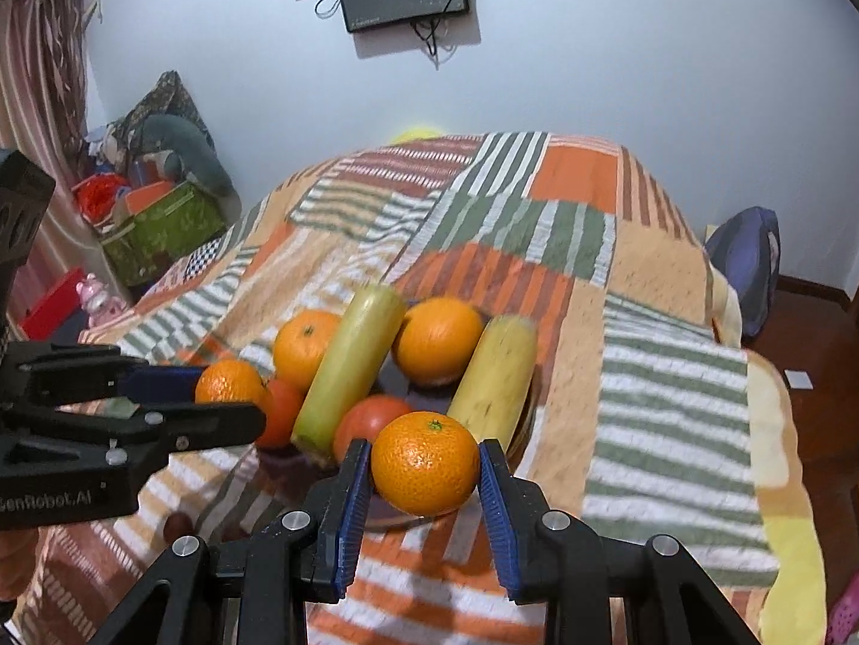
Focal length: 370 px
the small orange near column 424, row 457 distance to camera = 10 cm
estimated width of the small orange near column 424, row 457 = 3 cm
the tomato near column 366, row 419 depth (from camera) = 19 cm
